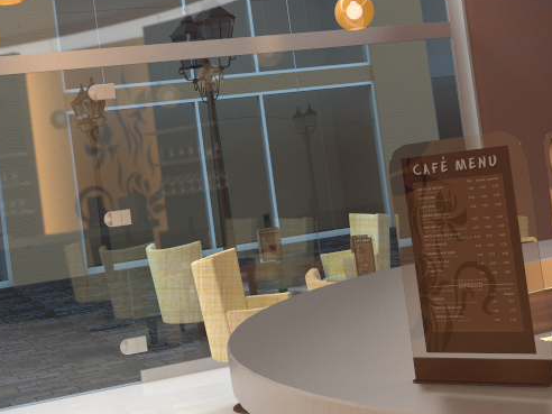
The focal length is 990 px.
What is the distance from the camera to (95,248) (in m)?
7.72

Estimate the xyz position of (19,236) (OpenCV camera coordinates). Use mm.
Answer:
(-1942, 220, 7516)

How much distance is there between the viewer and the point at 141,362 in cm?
785

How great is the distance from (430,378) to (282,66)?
6.70m

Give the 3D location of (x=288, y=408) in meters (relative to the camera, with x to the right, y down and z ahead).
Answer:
(0.02, 0.37, 1.87)

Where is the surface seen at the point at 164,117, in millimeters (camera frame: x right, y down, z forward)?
(-896, -720, 7933)

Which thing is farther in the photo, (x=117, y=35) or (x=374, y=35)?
(x=374, y=35)

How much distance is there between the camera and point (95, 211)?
7726mm

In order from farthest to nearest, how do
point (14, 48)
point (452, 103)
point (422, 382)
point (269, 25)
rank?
point (452, 103)
point (269, 25)
point (14, 48)
point (422, 382)

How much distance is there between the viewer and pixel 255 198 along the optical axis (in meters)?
8.20

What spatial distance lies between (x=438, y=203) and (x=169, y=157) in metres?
6.34

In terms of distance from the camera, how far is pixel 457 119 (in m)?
8.90

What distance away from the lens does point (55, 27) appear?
763 cm

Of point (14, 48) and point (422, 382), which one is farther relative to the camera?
point (14, 48)

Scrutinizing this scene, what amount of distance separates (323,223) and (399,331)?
6129 mm

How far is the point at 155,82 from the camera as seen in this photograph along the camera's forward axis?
7910 millimetres

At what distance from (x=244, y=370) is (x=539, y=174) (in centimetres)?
652

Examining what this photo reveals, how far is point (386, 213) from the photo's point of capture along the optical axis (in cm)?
863

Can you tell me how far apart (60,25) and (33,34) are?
22 centimetres

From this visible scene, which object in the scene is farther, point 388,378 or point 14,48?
point 14,48

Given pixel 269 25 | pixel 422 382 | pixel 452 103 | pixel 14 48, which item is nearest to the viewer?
pixel 422 382

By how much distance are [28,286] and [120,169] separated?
1135 millimetres

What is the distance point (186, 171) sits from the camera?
26.2 feet
